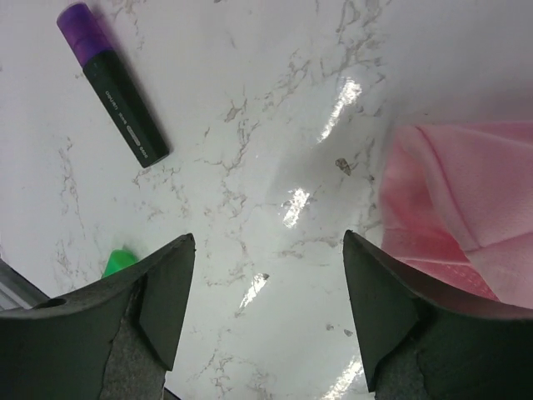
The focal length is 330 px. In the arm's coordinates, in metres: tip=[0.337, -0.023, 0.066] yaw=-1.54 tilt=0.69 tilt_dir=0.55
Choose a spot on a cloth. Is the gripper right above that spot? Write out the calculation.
Cloth: at (455, 191)
Spot straight below the gripper: (301, 209)
Error right in the picture ≈ 0.077 m
Error up in the picture ≈ 0.025 m
Picture right, in the arm's axes = (cos(yaw), sin(yaw)) = (cos(-1.54), sin(-1.54)) = (0.031, -1.000)
Picture up, in the arm's axes = (-sin(yaw), cos(yaw)) = (1.000, 0.031)
Move = error right * picture right + error up * picture up = 0.077 * (0.031, -1.000) + 0.025 * (1.000, 0.031) = (0.027, -0.076) m
Target = tip + move = (0.337, -0.023) + (0.027, -0.076) = (0.364, -0.099) m
Length of the move = sqrt(0.027^2 + (-0.076)^2) = 0.081 m
Lined up (within 0.02 m)? 0.081 >= 0.02, so no
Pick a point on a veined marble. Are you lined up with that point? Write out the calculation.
Veined marble: at (276, 97)
Spot straight below the gripper: (301, 209)
Error right in the picture ≈ -0.015 m
Error up in the picture ≈ 0.063 m
Picture right, in the arm's axes = (cos(yaw), sin(yaw)) = (cos(-1.54), sin(-1.54)) = (0.031, -1.000)
Picture up, in the arm's axes = (-sin(yaw), cos(yaw)) = (1.000, 0.031)
Move = error right * picture right + error up * picture up = -0.015 * (0.031, -1.000) + 0.063 * (1.000, 0.031) = (0.063, 0.017) m
Target = tip + move = (0.337, -0.023) + (0.063, 0.017) = (0.400, -0.006) m
Length of the move = sqrt(0.063^2 + 0.017^2) = 0.065 m
Lined up (within 0.02 m)? 0.065 >= 0.02, so no
